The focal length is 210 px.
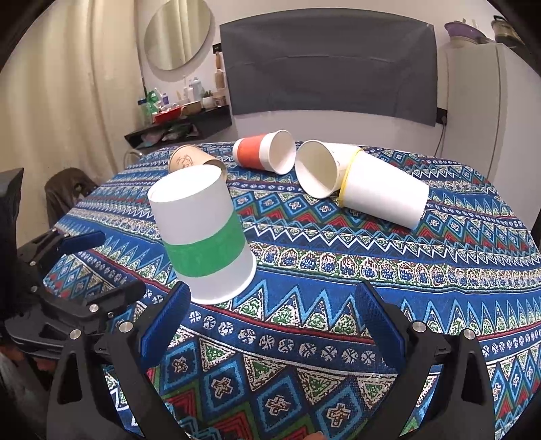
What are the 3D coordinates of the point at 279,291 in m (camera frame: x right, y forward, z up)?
(0.007, 0.160, -0.052)

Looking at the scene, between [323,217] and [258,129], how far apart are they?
41.11 inches

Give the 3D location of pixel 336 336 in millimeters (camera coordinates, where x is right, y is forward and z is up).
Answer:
(46, 123, -76)

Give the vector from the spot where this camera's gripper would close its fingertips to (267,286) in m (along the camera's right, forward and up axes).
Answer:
(-0.002, 0.035, -0.013)

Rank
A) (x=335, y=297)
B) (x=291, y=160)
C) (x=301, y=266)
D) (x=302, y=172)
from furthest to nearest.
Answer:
(x=291, y=160) > (x=302, y=172) > (x=301, y=266) > (x=335, y=297)

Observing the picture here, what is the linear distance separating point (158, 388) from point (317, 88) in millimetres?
1147

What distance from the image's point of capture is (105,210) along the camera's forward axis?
1.026ft

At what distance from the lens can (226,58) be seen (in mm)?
874

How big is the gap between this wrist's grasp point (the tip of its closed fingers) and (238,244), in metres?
0.039

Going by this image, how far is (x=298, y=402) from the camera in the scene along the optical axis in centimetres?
9.0

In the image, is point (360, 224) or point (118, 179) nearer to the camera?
point (360, 224)

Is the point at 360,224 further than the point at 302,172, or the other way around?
the point at 302,172

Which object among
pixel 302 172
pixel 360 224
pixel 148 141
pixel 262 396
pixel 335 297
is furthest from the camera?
pixel 148 141

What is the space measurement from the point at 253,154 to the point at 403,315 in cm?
29.4

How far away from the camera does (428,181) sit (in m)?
0.281

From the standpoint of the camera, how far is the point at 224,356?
119 millimetres

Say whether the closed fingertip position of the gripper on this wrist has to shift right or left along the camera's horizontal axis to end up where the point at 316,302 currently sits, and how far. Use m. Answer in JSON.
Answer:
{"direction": "right", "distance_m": 0.035}

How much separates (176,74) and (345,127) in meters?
1.098

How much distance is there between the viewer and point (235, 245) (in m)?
0.147

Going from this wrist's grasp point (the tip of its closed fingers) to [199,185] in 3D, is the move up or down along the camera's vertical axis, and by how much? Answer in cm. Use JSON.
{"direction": "up", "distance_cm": 6.0}

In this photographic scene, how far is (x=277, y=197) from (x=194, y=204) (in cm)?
17.1

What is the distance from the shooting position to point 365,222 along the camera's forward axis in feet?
0.708

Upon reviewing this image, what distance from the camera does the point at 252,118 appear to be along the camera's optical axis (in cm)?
108.0

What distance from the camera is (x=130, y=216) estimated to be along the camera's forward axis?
282mm

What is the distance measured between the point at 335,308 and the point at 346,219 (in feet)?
0.368

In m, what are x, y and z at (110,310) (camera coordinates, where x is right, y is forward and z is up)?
(-0.107, 0.100, -0.056)
